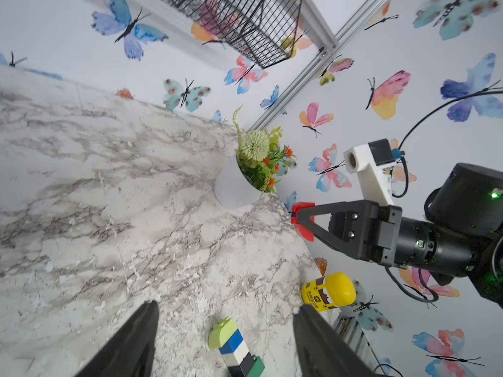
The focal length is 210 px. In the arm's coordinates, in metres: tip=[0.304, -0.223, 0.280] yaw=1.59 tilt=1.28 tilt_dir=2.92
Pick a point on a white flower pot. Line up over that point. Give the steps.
White flower pot: at (233, 189)
Going straight down, the gripper lands at: (83, 362)
Error right in the image ≈ 0.185 m
Error up in the image ≈ 0.315 m
Image right, in the arm's axes = (cos(yaw), sin(yaw)) = (cos(1.59), sin(1.59)) = (-0.019, 1.000)
Image up, in the arm's axes = (-sin(yaw), cos(yaw)) = (-1.000, -0.019)
Move = error right × image right + error up × image up = 0.185 × (-0.019, 1.000) + 0.315 × (-1.000, -0.019) = (-0.319, 0.179) m
Target = tip + move = (0.304, -0.223) + (-0.319, 0.179) = (-0.015, -0.044) m
Distance to move = √((-0.319)² + 0.179²) = 0.366 m
Lined up to begin with (within 0.02 m)? 0.366 ≥ 0.02, so no
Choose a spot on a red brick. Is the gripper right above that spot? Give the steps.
Red brick: at (306, 234)
Going straight down, the gripper lands at: (83, 362)
Error right in the image ≈ 0.147 m
Error up in the image ≈ 0.105 m
Image right, in the arm's axes = (cos(yaw), sin(yaw)) = (cos(1.59), sin(1.59)) = (-0.019, 1.000)
Image up, in the arm's axes = (-sin(yaw), cos(yaw)) = (-1.000, -0.019)
Move = error right × image right + error up × image up = 0.147 × (-0.019, 1.000) + 0.105 × (-1.000, -0.019) = (-0.108, 0.145) m
Target = tip + move = (0.304, -0.223) + (-0.108, 0.145) = (0.196, -0.078) m
Distance to move = √((-0.108)² + 0.145²) = 0.181 m
Lined up (within 0.02 m)? 0.181 ≥ 0.02, so no
